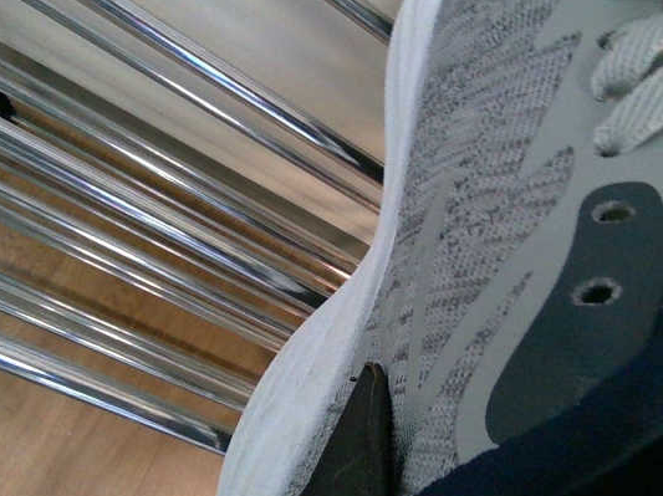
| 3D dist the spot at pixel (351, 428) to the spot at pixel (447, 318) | 2.3 cm |
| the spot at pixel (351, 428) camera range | 7.3 cm |
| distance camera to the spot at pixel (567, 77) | 8.6 cm |
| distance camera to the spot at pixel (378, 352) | 9.9 cm |
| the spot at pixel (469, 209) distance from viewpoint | 9.0 cm |
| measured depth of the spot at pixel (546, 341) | 6.4 cm |
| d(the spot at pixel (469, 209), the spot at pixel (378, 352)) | 3.3 cm |
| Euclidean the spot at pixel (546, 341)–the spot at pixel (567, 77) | 4.9 cm |
